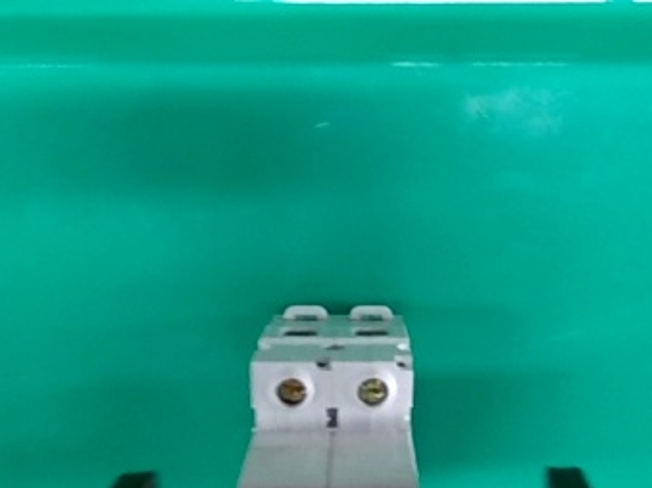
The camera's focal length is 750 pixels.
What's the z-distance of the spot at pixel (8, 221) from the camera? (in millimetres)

204

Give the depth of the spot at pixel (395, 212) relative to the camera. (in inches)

7.8

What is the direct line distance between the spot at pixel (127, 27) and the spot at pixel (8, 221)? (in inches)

2.5

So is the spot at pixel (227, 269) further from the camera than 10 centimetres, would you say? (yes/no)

yes

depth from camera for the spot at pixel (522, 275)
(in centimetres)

20.0

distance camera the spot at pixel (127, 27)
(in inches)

6.9

